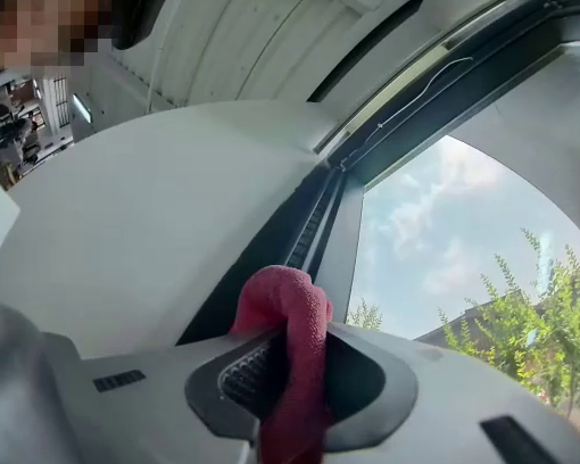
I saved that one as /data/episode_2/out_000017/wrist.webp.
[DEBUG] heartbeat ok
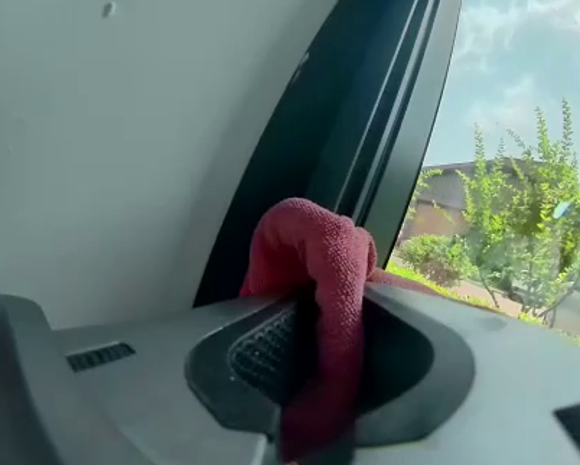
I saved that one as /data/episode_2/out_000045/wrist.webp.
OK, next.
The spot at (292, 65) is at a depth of 0.113 m.
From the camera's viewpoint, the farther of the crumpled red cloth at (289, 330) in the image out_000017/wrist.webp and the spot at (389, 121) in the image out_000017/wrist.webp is the spot at (389, 121) in the image out_000017/wrist.webp.
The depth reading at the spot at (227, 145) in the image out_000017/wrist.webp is 0.256 m.
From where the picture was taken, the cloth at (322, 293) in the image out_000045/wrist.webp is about 0.088 m away.
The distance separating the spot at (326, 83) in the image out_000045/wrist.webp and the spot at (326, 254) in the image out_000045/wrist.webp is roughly 0.113 m.
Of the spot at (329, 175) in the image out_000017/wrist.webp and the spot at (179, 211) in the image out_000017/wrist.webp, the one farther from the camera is the spot at (329, 175) in the image out_000017/wrist.webp.
